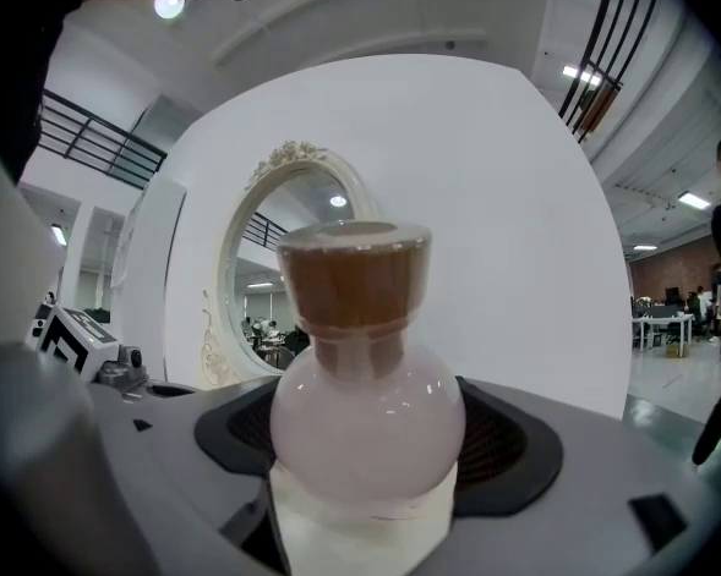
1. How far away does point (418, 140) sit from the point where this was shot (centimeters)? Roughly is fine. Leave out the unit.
38
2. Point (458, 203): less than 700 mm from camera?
Yes.
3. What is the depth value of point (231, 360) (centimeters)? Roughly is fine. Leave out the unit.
44
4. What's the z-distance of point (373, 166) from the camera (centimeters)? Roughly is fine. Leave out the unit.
40
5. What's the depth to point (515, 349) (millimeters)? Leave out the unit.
264
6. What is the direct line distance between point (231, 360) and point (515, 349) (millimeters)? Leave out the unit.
661
